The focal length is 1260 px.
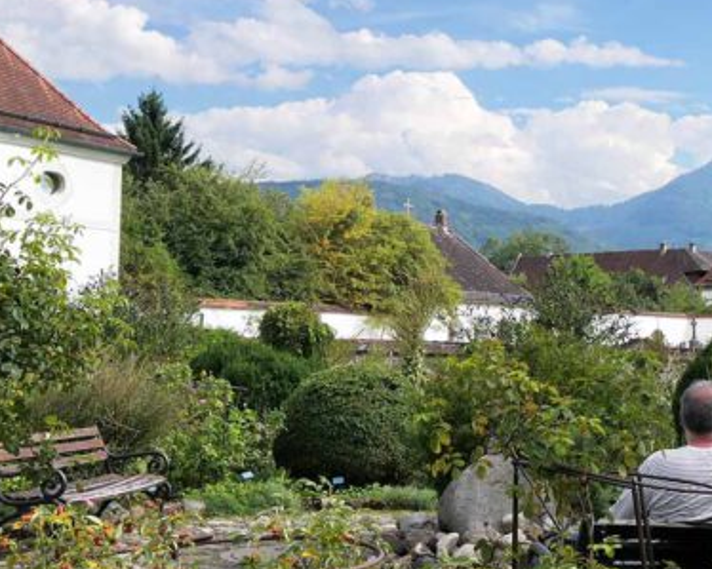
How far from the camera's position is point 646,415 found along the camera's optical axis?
7.36m

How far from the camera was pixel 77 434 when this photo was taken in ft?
34.9

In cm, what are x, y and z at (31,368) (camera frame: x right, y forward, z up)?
(-116, 463, -30)

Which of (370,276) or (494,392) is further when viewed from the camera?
(370,276)

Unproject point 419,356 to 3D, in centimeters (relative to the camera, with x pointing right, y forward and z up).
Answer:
(99, 1943, -111)

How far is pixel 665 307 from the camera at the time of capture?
54615 millimetres

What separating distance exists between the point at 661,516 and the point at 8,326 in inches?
127

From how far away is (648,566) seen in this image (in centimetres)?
452

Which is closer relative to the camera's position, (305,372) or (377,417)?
(377,417)

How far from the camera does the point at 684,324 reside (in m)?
36.2

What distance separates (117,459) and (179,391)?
2209mm

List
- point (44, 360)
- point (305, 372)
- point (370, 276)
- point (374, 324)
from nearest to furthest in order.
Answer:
point (44, 360) → point (305, 372) → point (374, 324) → point (370, 276)

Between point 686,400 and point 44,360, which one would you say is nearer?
point 44,360

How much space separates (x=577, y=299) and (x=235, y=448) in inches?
408

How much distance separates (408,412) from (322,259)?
3152cm

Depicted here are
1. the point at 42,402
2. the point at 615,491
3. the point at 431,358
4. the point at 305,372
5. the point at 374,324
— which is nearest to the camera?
the point at 615,491

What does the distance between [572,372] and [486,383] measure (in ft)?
13.1

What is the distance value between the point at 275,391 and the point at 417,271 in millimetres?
28206

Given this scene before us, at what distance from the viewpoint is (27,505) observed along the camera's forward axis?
28.2 feet

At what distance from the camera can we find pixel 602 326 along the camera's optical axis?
75.3 feet

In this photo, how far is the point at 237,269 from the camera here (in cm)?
3981

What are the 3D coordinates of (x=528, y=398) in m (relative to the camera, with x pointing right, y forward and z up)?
(0.74, 5.37, -0.49)

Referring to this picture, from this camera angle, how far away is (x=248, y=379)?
53.6ft
